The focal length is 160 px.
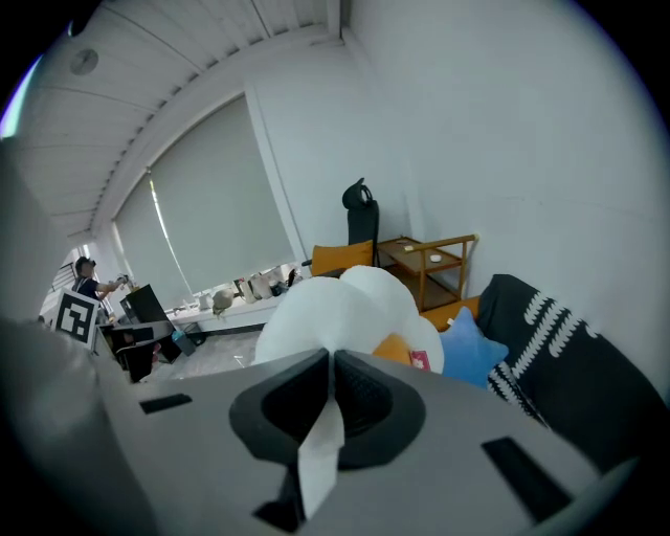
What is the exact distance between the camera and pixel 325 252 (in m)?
1.00

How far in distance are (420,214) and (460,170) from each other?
0.50 meters

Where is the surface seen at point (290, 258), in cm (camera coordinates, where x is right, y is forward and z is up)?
(-43.8, 160.9, 12.4)

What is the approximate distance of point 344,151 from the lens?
3.357ft

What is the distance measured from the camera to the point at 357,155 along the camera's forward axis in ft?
3.38

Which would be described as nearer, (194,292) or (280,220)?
(280,220)

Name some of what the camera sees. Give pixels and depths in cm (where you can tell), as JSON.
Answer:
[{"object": "blue star pillow", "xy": [471, 353], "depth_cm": 34.1}, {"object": "long white pillow", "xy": [335, 315]}, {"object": "orange pillow", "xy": [340, 257], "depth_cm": 87.2}]

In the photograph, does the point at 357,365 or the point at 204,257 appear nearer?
the point at 357,365

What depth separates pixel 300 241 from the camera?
1.31m

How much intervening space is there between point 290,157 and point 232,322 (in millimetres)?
1847

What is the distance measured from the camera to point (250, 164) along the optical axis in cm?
125.7

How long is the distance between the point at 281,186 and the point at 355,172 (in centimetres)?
59.1

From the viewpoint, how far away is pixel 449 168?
57.5 centimetres

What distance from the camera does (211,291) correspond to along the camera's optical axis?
173.3 cm

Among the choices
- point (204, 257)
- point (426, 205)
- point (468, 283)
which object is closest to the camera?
point (468, 283)

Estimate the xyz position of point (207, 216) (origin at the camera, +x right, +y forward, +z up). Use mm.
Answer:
(-1360, 1416, 587)

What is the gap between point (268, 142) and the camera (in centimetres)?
101.5

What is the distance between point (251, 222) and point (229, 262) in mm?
543
